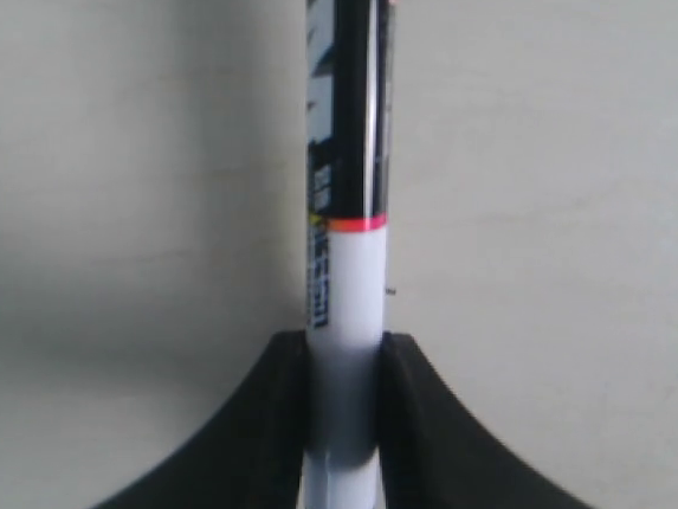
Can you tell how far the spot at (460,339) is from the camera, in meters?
Depth: 0.132 m.

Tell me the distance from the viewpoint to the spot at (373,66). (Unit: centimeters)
9.0 cm or so.

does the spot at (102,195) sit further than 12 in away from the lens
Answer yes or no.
no

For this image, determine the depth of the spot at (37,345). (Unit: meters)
Approximately 0.132 m.

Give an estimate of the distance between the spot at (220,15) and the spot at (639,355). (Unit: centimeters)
11.6 cm or so.

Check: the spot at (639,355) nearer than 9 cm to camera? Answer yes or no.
no

